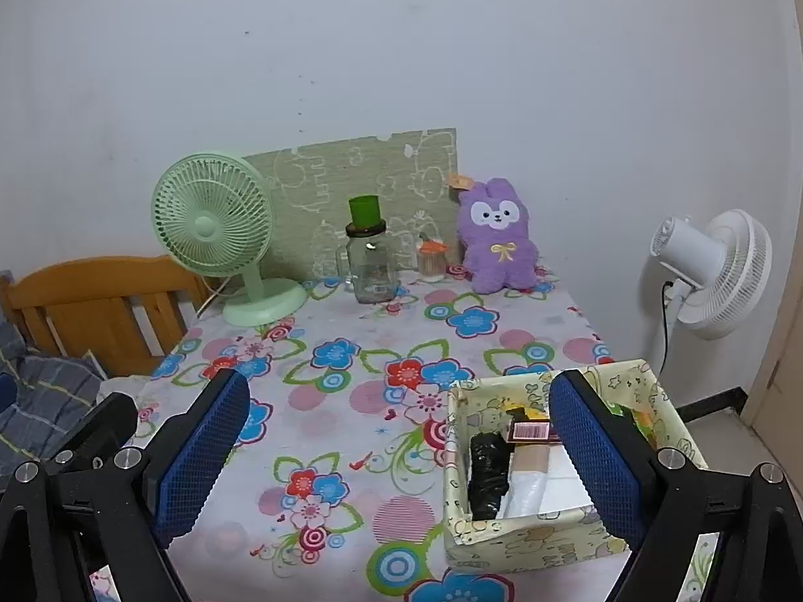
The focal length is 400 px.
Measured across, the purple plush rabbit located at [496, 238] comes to 13.4cm.
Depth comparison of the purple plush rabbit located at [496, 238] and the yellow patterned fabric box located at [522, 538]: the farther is the purple plush rabbit.
